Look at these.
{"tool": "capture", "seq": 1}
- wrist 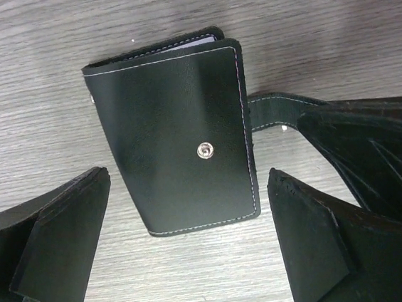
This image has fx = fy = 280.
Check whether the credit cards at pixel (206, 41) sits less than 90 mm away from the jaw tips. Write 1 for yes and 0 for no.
1
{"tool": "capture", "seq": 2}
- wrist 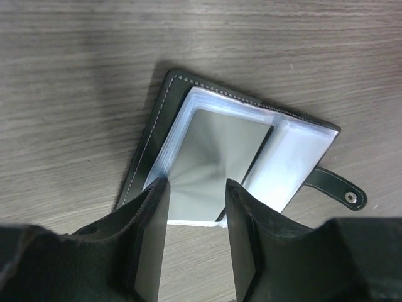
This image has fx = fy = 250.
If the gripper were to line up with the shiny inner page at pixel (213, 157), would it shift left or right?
right
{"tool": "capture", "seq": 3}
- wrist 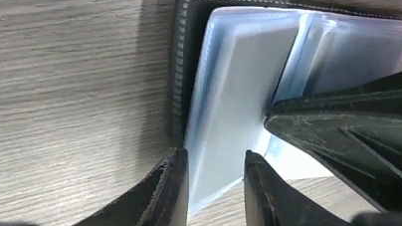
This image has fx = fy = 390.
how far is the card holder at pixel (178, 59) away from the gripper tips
42 mm
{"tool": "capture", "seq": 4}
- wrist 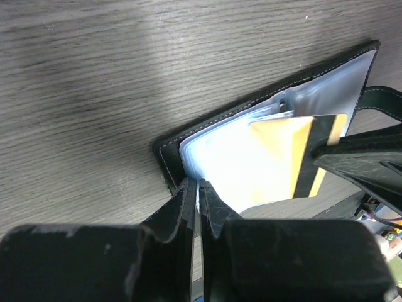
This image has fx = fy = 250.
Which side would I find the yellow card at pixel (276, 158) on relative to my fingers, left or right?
right
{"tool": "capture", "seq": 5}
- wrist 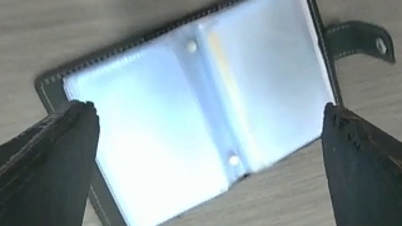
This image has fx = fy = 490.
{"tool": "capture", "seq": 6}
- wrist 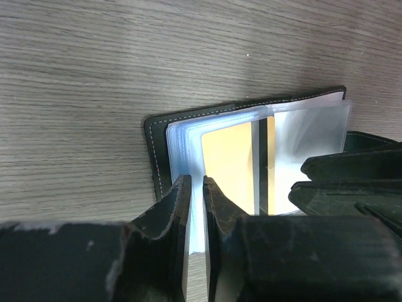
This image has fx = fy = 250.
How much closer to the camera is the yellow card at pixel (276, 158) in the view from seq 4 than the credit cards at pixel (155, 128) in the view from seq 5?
100 mm
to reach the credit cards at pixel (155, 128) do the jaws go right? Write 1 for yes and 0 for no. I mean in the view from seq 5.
0
